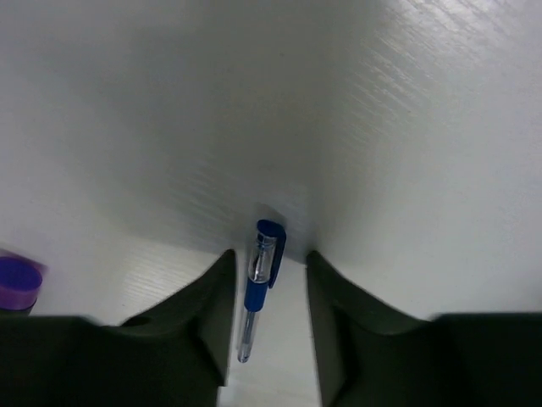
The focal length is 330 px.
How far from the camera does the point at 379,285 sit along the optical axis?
16.1 centimetres

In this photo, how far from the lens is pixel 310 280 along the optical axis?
0.124m

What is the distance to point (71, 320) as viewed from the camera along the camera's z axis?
0.111ft

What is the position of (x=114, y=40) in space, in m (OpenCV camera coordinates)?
(-0.043, -0.044, 0.087)

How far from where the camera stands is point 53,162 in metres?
0.120

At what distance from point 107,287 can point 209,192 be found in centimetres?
10.7

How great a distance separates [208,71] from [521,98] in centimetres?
8.5

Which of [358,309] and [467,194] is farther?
[467,194]

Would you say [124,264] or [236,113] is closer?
[236,113]

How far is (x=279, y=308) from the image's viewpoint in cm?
18.7

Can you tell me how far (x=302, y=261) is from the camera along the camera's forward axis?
0.499 feet

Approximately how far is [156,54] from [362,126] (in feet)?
0.202

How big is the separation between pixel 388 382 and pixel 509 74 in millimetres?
82

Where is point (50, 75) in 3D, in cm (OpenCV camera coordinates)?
(-6.6, -3.8, 9.5)

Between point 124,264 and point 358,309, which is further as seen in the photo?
point 124,264

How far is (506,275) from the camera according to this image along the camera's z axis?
14.8 cm

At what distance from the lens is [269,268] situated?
145 millimetres
